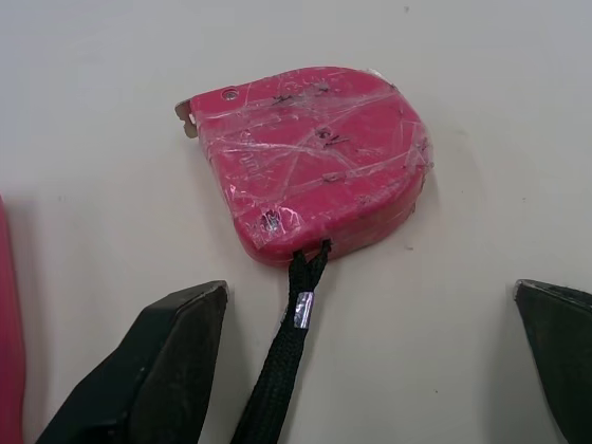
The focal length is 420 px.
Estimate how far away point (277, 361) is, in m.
0.091
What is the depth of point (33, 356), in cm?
9.5
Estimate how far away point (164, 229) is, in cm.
11.4
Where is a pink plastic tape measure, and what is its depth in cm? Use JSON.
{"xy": [318, 152], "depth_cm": 10.3}
